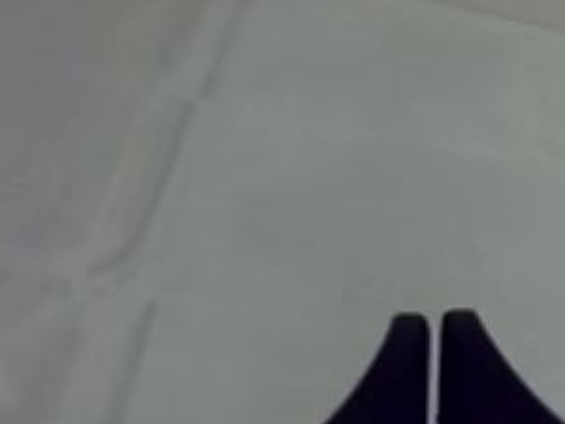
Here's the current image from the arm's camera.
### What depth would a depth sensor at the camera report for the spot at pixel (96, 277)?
From the viewpoint of this photo, the spot at pixel (96, 277) is 0.358 m away.

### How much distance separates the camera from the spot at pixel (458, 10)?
The depth of the spot at pixel (458, 10) is 0.654 m.

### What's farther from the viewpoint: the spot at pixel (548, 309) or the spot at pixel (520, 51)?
Comparing how far the spot at pixel (548, 309) and the spot at pixel (520, 51) are from the camera, the farther is the spot at pixel (520, 51).

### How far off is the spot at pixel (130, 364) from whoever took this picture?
The distance from the camera to the spot at pixel (130, 364) comes out to 0.322 m.

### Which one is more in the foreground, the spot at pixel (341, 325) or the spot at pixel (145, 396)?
In the comparison between the spot at pixel (341, 325) and the spot at pixel (145, 396), the closer to the camera is the spot at pixel (145, 396).

